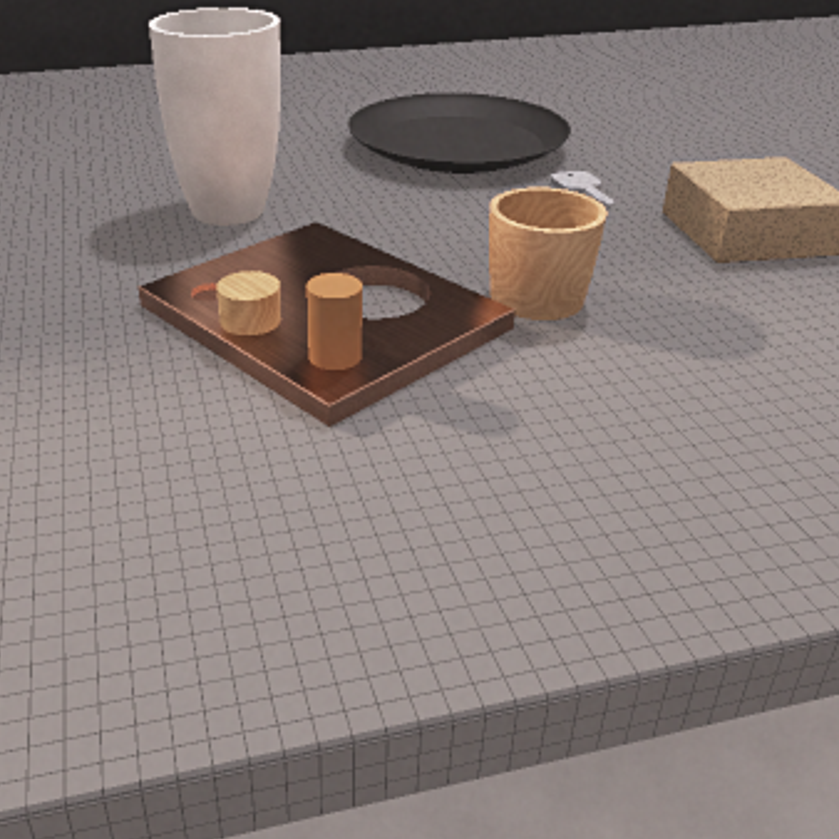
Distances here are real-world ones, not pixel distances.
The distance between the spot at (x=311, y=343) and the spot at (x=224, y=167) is 16 cm.
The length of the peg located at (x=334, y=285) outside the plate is 3 cm.
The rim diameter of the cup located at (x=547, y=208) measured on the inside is 4 cm.
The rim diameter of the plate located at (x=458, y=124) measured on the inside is 14 cm.
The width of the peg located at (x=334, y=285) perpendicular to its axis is 2 cm.
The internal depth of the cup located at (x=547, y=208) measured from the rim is 4 cm.
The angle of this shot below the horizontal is 35°.
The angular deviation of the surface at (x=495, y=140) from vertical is 90°.
